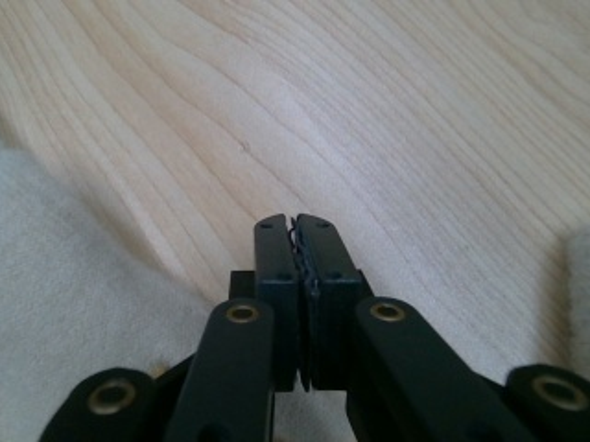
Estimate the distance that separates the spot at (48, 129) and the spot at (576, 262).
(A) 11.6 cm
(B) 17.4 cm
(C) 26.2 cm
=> B
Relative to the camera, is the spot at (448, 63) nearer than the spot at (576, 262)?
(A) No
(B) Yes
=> A
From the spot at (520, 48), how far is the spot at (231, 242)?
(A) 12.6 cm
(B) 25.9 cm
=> A
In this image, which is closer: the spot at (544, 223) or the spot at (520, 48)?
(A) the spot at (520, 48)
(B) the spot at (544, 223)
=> B
